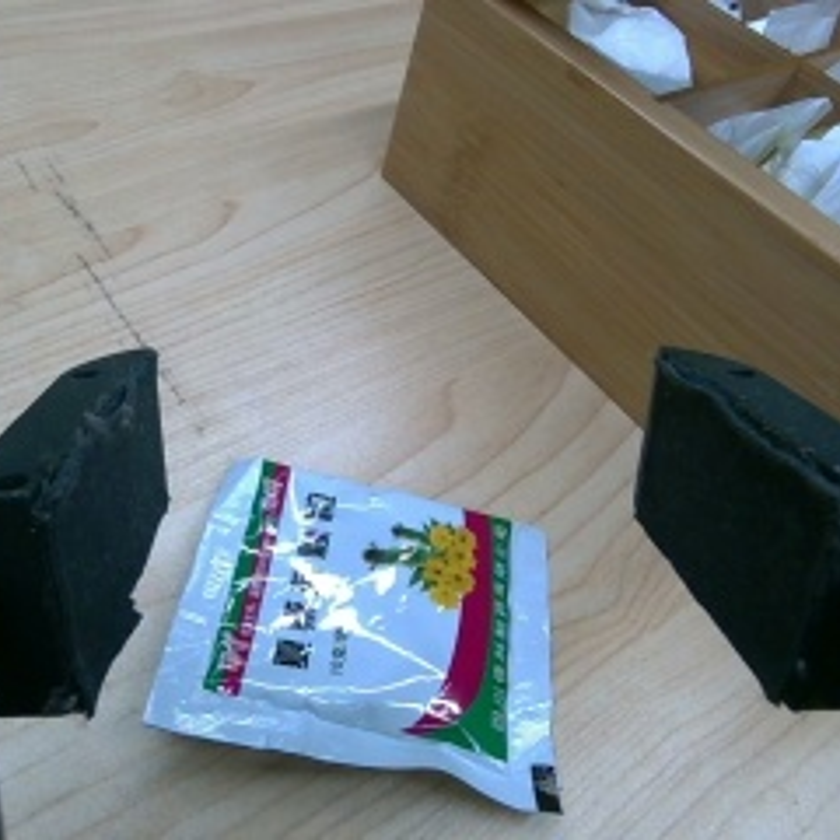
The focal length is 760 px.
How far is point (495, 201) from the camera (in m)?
0.23
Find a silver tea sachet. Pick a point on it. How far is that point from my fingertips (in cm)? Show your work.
Where the fingertips would meet: pixel (421, 434), depth: about 11.2 cm
Silver tea sachet: pixel (365, 638), depth: about 16.0 cm
Ahead = object depth - fingertip depth = 16.0 - 11.2 = 4.8 cm
Right of the fingertips: about -0.7 cm
Down from the fingertips: about 4.4 cm
Straight-line distance = sqrt(ahead^2 + right^2 + down^2) = sqrt(4.8^2 + (-0.7)^2 + 4.4^2) = 6.5 cm
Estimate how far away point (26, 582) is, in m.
0.07
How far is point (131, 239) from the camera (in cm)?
23.3
